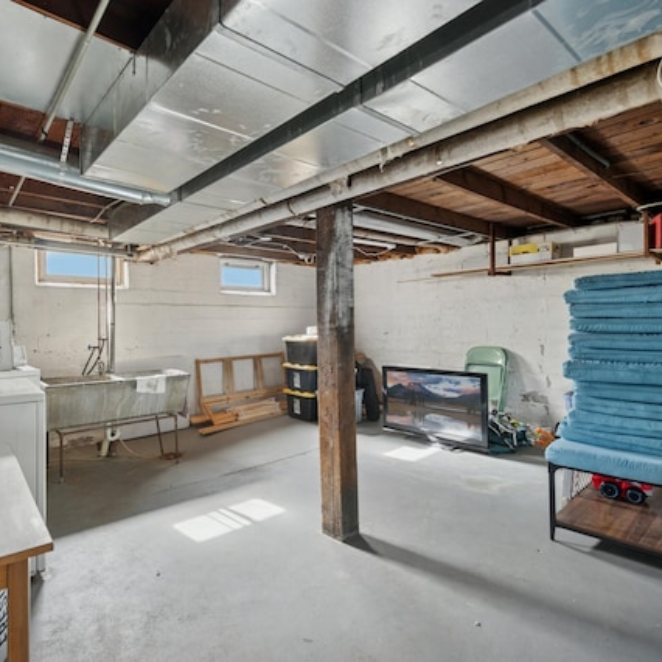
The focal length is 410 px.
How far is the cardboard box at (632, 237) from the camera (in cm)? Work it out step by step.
Edge pixels: (630, 222), (630, 252)
Real size: about 26.4 cm
Apparent size = 252 - 222 = 30 px
Depth = focal length * real size / apparent size = 410 * 26.4 / 30 = 360.8 cm
